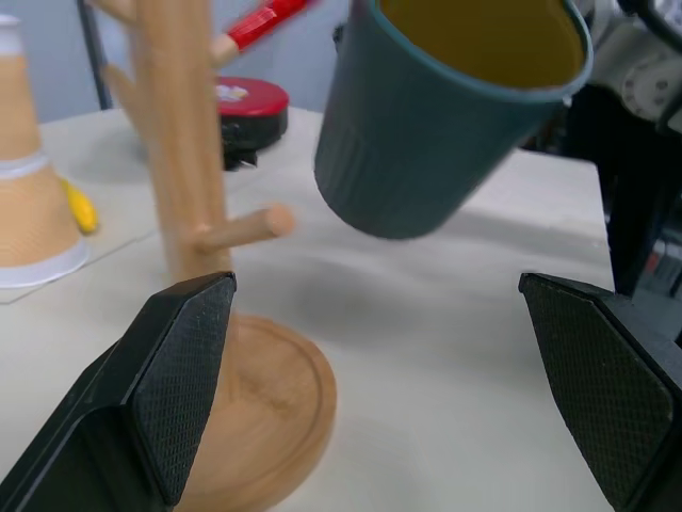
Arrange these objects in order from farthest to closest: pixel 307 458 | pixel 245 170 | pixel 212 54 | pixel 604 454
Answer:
pixel 245 170 > pixel 307 458 > pixel 212 54 > pixel 604 454

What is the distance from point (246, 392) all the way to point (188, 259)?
0.10m

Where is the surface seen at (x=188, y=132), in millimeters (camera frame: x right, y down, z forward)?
(-53, -43, 146)

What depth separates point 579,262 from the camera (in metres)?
0.39

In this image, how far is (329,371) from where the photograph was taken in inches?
9.56

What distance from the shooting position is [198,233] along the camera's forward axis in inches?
6.35

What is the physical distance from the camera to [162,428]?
0.211 feet

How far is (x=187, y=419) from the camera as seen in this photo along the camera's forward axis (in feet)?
0.24

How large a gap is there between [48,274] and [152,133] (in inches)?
9.50

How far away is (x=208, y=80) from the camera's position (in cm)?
14.3

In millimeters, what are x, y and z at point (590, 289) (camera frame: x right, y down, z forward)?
(48, 6, 81)

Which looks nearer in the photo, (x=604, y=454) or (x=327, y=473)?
(x=604, y=454)

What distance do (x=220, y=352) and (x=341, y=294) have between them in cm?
23.2

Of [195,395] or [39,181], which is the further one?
[39,181]

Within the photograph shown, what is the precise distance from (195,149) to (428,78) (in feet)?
0.27

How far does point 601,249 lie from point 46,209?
0.49 m

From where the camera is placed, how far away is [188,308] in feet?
0.25

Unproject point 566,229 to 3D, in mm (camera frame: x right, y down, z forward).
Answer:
(243, -30, 451)

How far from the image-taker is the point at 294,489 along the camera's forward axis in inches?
7.73

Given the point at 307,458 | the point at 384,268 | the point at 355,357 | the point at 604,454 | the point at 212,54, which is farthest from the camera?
the point at 384,268

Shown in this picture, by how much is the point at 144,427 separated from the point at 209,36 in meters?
0.12

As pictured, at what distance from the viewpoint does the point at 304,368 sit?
24.4 cm
